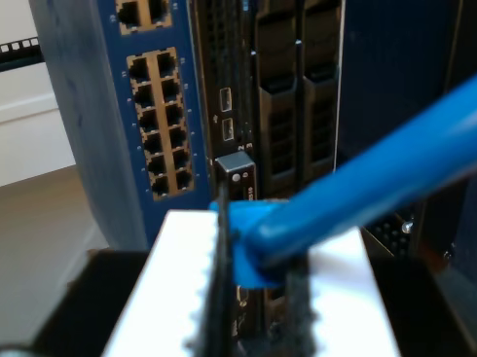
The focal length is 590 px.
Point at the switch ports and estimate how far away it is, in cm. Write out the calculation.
Location: (158, 117)
Opposite edges: (151, 51), (170, 194)
Apparent span = sqrt((170 - 151)^2 + (194 - 51)^2) = 144 px
Actual span ≈ 8.7 cm
Distance = focal length * actual span / apparent span = 590 * 8.7 / 144 = 35.6 cm
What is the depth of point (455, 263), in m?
0.57
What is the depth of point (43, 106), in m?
2.21
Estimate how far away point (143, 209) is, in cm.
36.5
